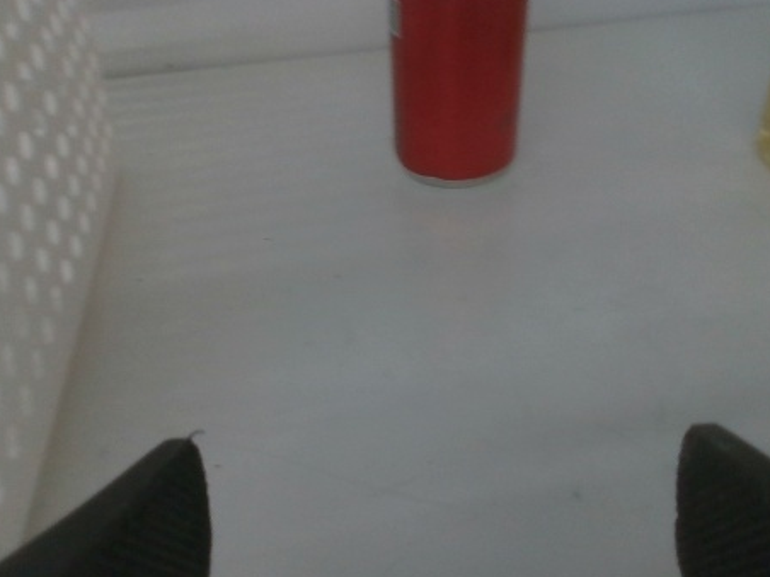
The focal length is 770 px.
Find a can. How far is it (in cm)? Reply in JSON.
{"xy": [459, 82], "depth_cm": 30.8}
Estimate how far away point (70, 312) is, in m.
0.26
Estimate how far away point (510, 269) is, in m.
0.31
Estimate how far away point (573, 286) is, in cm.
29.8
